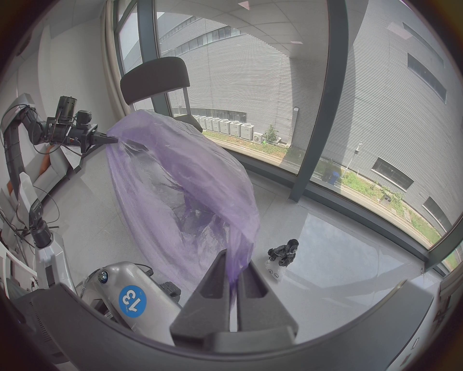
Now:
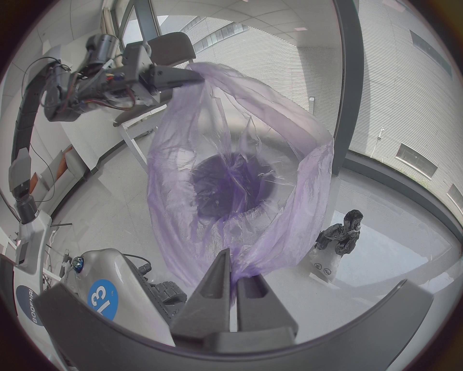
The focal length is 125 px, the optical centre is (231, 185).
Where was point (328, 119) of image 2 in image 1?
[296, 156]
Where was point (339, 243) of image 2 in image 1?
[281, 259]
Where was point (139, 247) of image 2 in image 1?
[137, 255]
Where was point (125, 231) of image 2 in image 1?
[121, 241]
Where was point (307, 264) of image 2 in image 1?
[263, 269]
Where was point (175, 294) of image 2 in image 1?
[174, 290]
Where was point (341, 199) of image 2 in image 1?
[295, 223]
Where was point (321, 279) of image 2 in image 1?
[273, 280]
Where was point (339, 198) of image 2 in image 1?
[294, 222]
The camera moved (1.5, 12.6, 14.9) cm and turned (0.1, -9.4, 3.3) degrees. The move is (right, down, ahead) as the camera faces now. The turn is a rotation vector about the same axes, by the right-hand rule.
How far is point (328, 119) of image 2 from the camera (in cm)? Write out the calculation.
Same point in image 1: (296, 156)
Lens distortion: too large to triangulate
Depth: about 47.7 cm
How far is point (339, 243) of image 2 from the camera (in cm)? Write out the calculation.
Same point in image 1: (281, 259)
Lens distortion: too large to triangulate
Depth: about 21.4 cm
